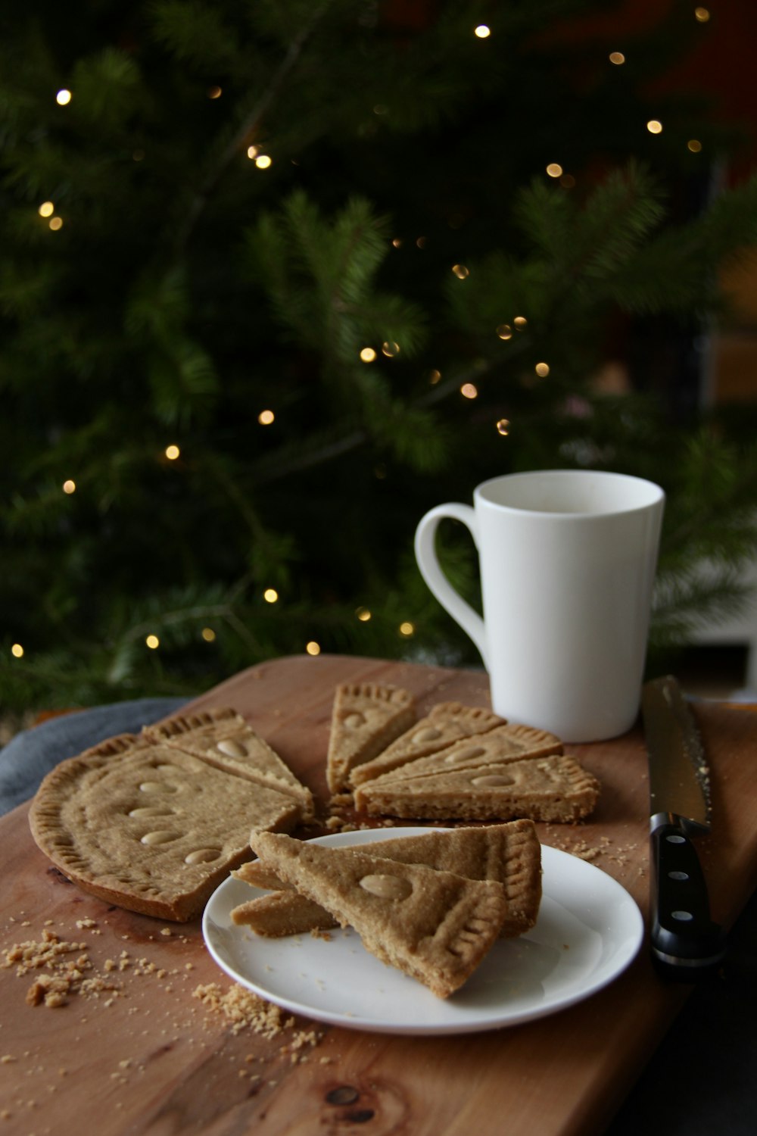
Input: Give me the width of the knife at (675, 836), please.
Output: 0.9 in
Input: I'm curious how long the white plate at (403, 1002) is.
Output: 5.9 in
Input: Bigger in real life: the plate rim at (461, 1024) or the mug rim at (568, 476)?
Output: the plate rim
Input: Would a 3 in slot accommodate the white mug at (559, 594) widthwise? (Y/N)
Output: N
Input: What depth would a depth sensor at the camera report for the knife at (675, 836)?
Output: 26.9 in
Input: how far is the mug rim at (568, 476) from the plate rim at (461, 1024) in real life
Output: 13.9 in
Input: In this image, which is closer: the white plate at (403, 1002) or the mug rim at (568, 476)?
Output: the white plate
